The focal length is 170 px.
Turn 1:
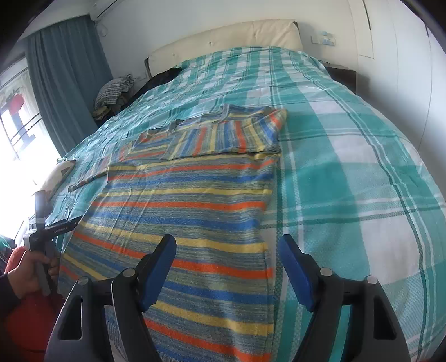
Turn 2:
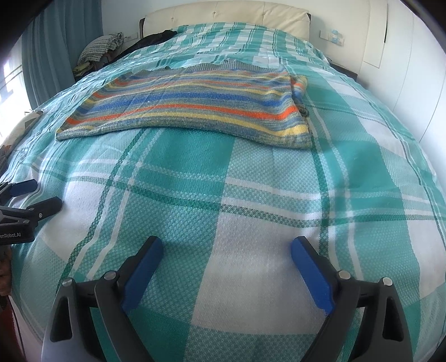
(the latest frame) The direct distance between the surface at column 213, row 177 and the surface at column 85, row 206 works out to 0.101 m.
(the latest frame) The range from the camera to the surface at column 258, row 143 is 0.143 m.
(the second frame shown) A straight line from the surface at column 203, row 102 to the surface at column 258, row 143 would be 0.087 m long.
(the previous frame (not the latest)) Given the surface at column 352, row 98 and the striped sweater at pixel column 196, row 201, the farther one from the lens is the surface at column 352, row 98.
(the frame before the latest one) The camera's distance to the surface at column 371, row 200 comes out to 0.150 m.
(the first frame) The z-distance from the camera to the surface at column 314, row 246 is 0.142 m.
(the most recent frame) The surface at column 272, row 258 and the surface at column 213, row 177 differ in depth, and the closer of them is the surface at column 272, row 258.
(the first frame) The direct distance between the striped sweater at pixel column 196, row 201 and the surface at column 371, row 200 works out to 0.225 m.
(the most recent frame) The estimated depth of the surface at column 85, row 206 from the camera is 0.100 m.
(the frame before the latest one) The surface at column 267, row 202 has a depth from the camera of 0.198 m.
